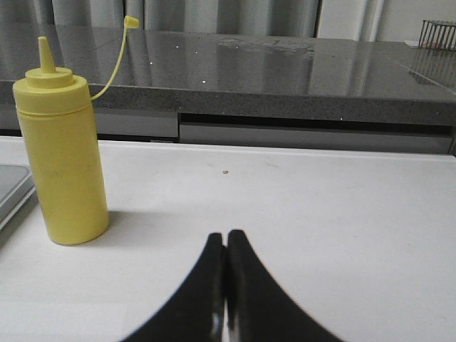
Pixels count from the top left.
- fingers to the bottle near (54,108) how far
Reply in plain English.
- Something like 24 cm.
